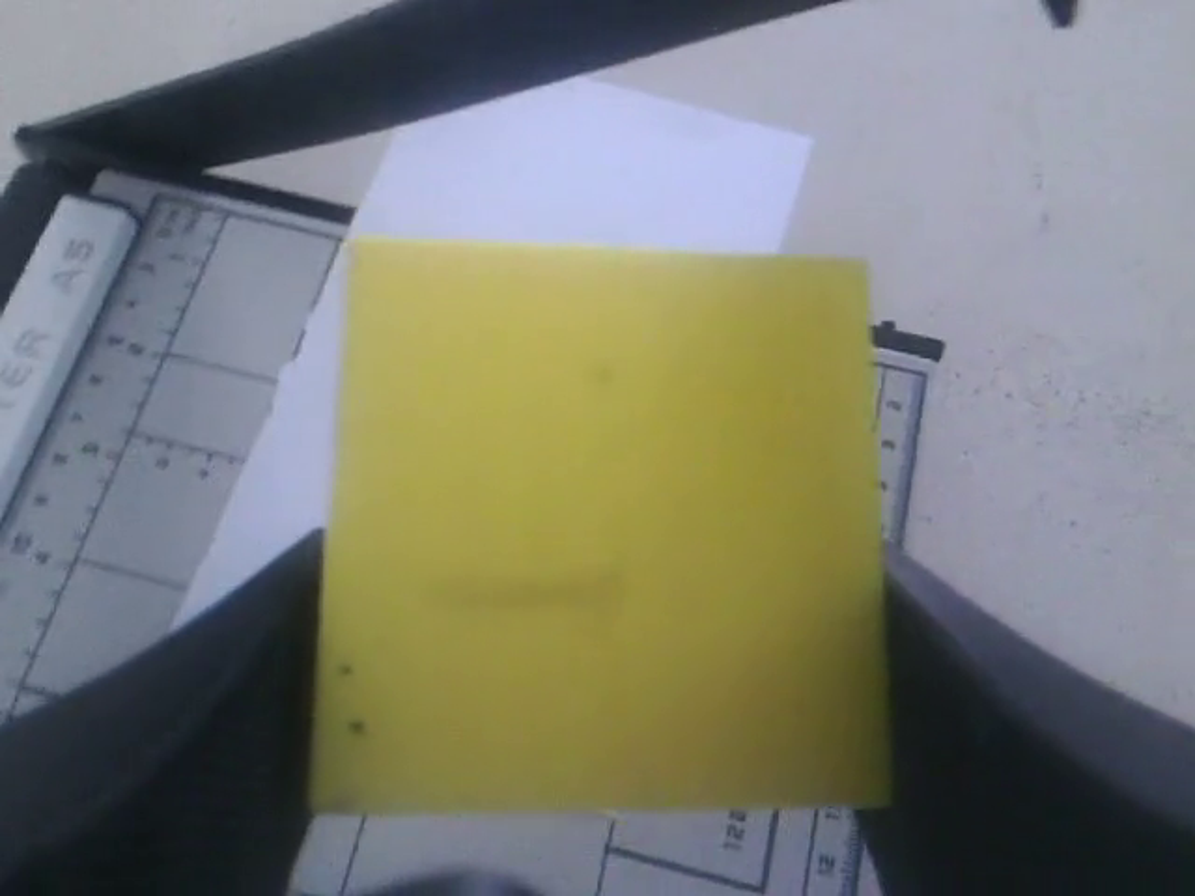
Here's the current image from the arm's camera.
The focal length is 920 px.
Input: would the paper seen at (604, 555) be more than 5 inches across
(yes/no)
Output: No.
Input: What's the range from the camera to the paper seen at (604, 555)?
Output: Depth: 87 millimeters.
